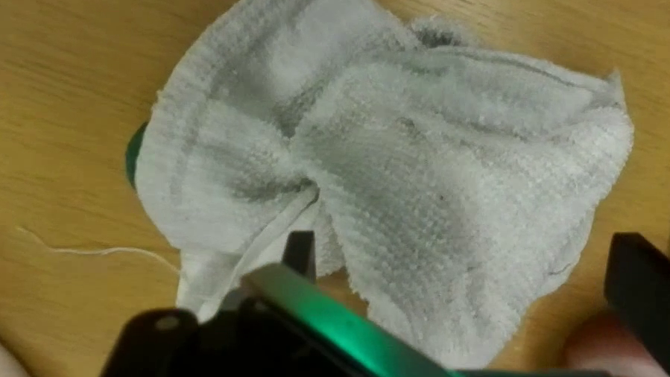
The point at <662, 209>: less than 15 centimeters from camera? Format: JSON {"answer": false}
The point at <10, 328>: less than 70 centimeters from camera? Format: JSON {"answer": true}
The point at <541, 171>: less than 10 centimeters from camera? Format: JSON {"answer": false}
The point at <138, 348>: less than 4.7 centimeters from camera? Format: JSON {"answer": false}
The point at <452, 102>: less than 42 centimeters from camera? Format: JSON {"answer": true}
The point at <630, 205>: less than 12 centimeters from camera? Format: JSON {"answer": false}
